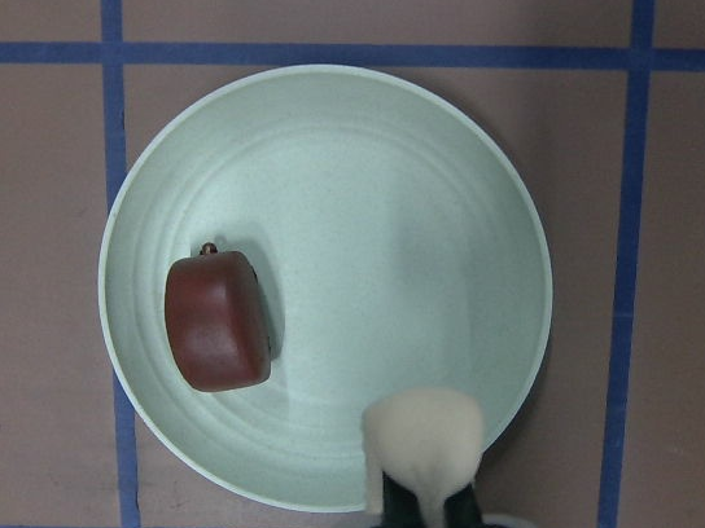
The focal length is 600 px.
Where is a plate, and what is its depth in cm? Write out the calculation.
Location: (385, 183)
Edges: (122, 384), (522, 182)
Size in the image = √((522 − 122)² + (384 − 182)²) = 448 px
True size ≈ 19.6 cm
Depth = focal length × true size ÷ size in the image = 600 × 19.6 ÷ 448 = 26.2 cm
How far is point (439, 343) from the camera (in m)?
0.28
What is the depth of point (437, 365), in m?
0.28
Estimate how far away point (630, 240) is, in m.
0.28
